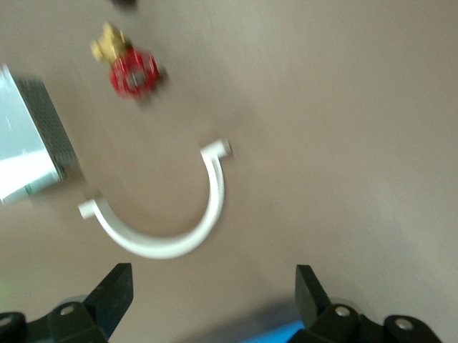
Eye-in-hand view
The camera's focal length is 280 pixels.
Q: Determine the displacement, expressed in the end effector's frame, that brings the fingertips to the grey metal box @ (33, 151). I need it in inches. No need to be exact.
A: 9 inches to the left, 3 inches up, 6 inches forward
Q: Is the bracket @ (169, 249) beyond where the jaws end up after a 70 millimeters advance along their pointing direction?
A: yes
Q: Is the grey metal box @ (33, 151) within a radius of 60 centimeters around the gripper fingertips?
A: yes
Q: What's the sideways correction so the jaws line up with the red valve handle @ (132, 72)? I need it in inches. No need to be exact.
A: 3 inches to the left
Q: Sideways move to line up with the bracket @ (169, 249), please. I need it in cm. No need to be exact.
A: 6 centimeters to the left
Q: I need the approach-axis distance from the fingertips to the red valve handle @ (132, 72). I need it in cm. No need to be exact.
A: around 12 centimeters
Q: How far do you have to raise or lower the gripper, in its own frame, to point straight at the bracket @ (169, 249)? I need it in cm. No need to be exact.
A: 4 centimeters down
